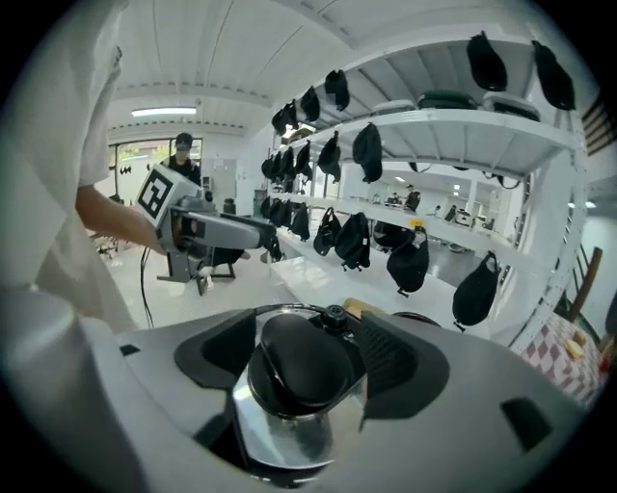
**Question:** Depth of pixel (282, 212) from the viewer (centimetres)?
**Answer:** 114.8 cm, roughly.

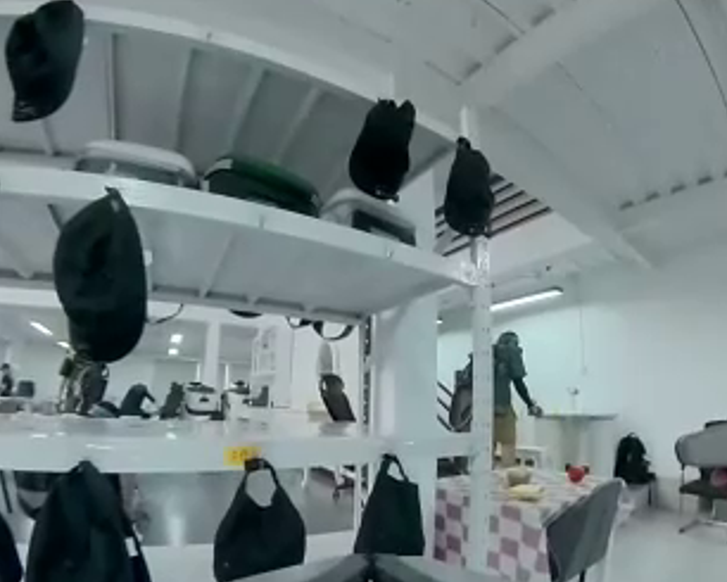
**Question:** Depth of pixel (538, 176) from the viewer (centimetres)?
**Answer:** 244.0 cm, roughly.

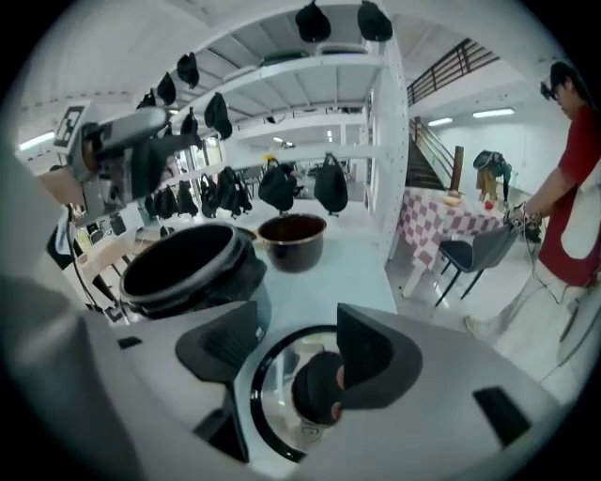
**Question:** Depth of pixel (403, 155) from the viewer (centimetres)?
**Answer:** 46.9 cm, roughly.

